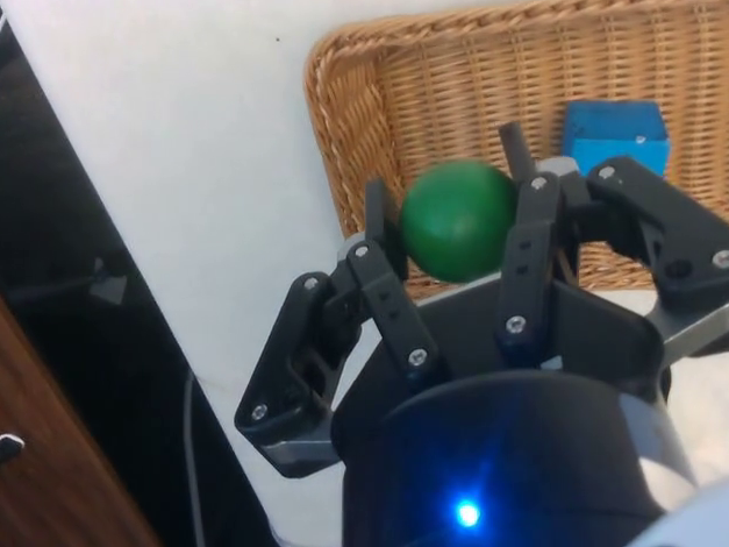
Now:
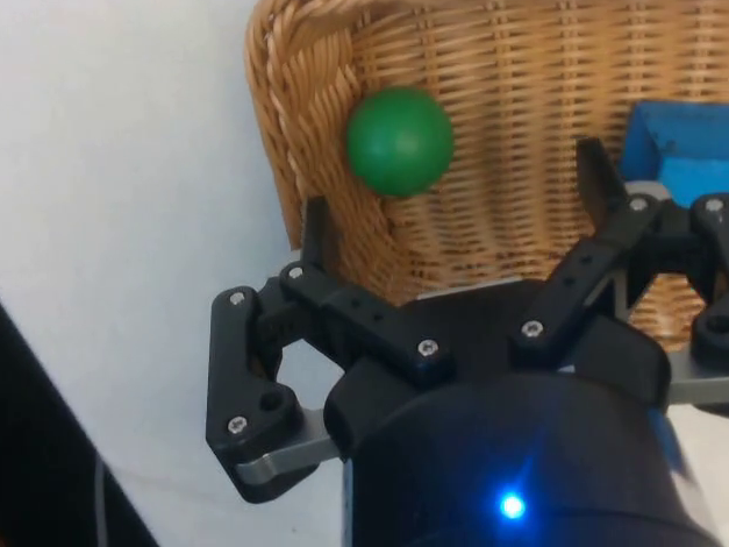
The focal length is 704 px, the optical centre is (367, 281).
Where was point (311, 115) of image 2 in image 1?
[346, 118]
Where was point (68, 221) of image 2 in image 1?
[183, 200]
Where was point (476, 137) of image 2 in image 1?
[461, 131]
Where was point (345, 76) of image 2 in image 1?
[371, 91]
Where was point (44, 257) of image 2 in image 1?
[166, 227]
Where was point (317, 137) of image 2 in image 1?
[351, 133]
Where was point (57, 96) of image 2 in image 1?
[179, 111]
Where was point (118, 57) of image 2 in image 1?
[220, 84]
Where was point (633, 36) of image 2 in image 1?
[563, 58]
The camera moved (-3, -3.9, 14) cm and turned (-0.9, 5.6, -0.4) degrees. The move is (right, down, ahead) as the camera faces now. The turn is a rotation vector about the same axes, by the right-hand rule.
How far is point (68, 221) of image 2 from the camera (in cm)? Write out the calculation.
Same point in image 1: (183, 200)
Lens distortion: small
With the camera's turn undone = (183, 200) rotated by (0.9, -5.6, 0.4) degrees = (108, 184)
Disparity in x = 108 - 68 = 40 px
Pixels from centre = 108 - 367 = -259 px
Depth = (focal length * move right - pixels from centre * move ahead) / disparity = (704 * (-3) - (-259) * 14) / 40 = (-2112 - (-3626)) / 40 = 1514 / 40 = 37.9 cm
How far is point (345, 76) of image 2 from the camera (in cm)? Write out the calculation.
Same point in image 1: (371, 91)
Lens distortion: small
With the camera's turn undone = (371, 91) rotated by (0.9, -5.6, 0.4) degrees = (303, 78)
Disparity in x = 303 - 345 = -42 px
Pixels from centre = 303 - 367 = -64 px
Depth = (focal length * move right - pixels from centre * move ahead) / disparity = (704 * (-3) - (-64) * 14) / (-42) = (-2112 - (-896)) / (-42) = -1216 / (-42) = 29.0 cm
